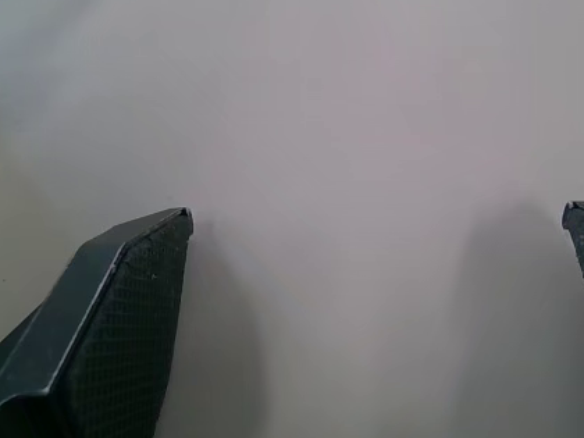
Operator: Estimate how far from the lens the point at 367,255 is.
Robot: 10.4 centimeters.
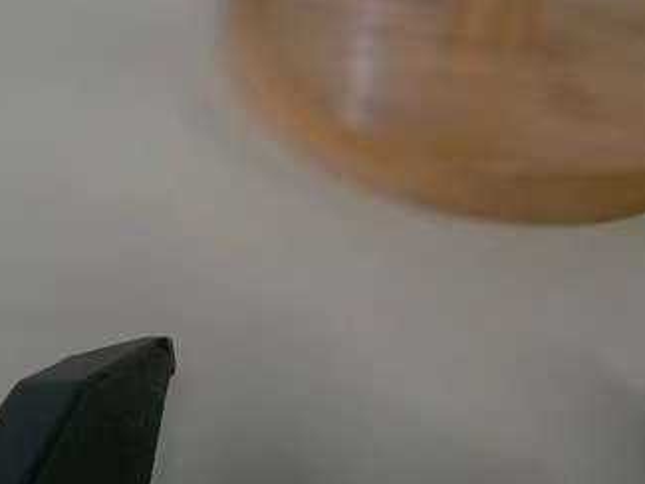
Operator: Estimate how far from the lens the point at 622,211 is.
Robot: 16.9 centimeters.
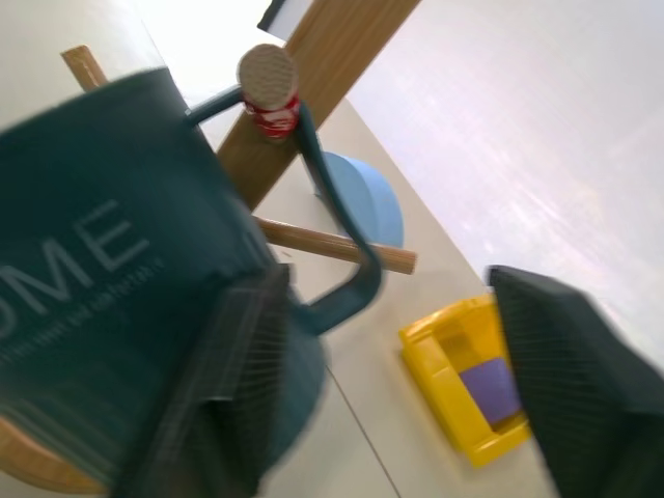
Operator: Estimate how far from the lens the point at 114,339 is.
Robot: 7.2 centimeters.
